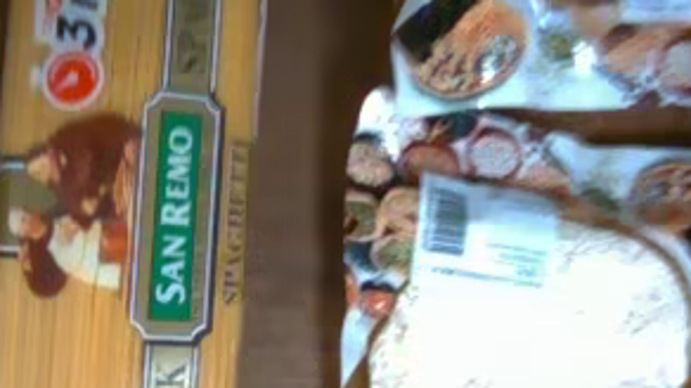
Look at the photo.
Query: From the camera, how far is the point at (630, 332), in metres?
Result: Around 0.284 m.
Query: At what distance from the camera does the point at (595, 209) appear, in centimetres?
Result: Approximately 28.9 cm.
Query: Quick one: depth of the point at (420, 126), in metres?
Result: Approximately 0.279 m.
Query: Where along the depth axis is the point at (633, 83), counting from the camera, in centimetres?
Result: The depth is 26.8 cm.
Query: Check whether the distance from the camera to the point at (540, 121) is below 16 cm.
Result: Nope.
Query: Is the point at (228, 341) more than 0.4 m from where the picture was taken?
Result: Nope.
